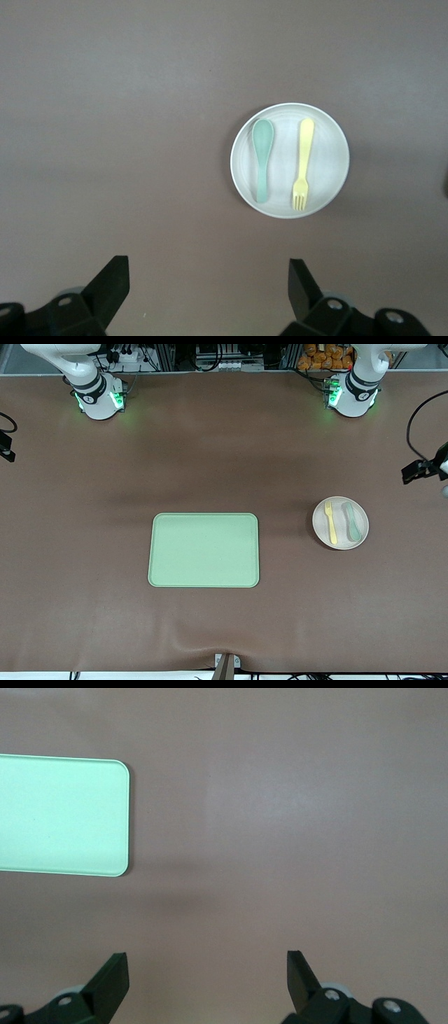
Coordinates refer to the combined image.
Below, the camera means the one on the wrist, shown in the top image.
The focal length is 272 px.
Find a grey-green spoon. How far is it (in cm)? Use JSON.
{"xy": [262, 158], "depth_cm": 47.2}
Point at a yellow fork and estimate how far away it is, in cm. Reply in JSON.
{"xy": [305, 160], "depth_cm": 47.2}
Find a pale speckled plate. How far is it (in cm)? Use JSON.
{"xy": [283, 169], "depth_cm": 48.6}
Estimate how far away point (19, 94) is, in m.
0.48
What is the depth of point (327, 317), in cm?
9.7
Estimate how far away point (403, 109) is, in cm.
45.4
